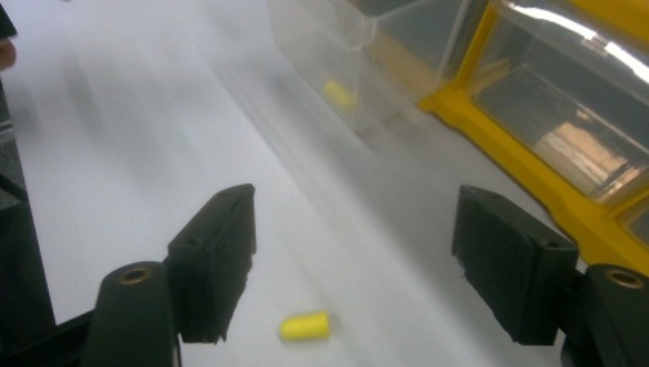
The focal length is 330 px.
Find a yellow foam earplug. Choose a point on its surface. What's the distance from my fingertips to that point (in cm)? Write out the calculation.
Where the fingertips would meet: pixel (350, 202), depth ≈ 11.2 cm
Yellow foam earplug: pixel (305, 326), depth ≈ 16.5 cm
Ahead = object depth - fingertip depth = 16.5 - 11.2 = 5.3 cm
Right of the fingertips ≈ -1.8 cm
Down from the fingertips ≈ 6.5 cm
Straight-line distance = sqrt(ahead^2 + right^2 + down^2) = sqrt(5.3^2 + (-1.8)^2 + 6.5^2) = 8.6 cm
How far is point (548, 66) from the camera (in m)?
0.184
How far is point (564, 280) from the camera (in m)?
0.067
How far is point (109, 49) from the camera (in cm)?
29.3
